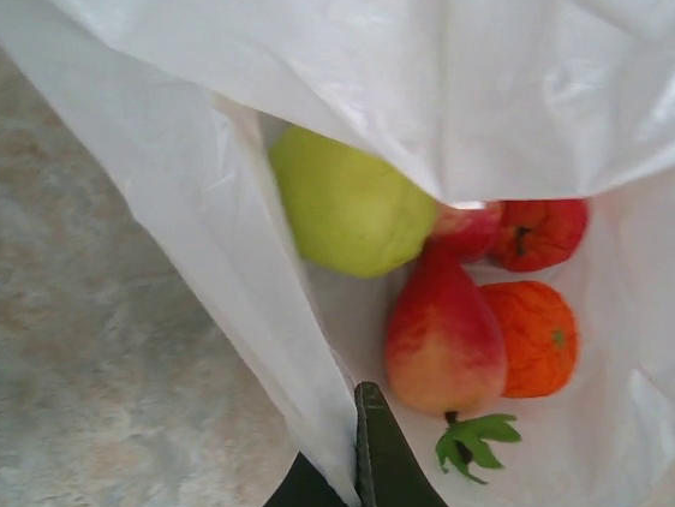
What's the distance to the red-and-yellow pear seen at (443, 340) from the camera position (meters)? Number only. 0.180
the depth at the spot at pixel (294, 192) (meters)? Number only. 0.160
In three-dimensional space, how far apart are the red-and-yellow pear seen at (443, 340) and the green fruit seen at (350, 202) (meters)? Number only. 0.067
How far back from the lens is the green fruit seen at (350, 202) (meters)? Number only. 0.155
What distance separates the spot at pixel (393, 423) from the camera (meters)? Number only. 0.075
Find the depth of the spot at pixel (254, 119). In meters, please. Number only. 0.166
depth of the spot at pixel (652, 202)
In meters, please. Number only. 0.237
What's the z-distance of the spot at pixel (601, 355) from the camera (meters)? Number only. 0.257
